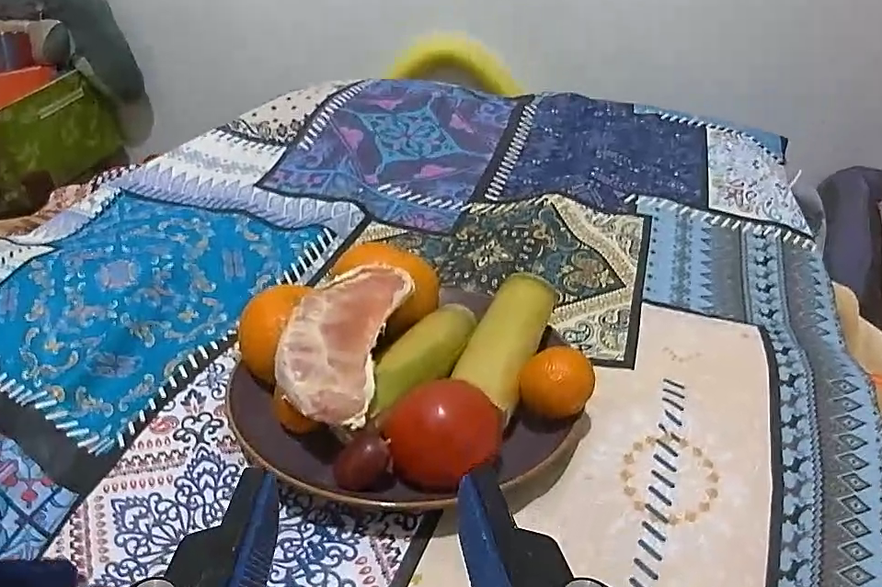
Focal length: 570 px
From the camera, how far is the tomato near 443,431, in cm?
23.3 centimeters
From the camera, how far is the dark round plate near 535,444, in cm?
26.3 centimeters
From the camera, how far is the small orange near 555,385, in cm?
25.8 centimeters
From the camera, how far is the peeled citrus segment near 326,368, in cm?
25.5 centimeters
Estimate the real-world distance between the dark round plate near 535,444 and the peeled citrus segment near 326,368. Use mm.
106 millimeters
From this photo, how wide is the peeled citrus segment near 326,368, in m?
0.042 meters
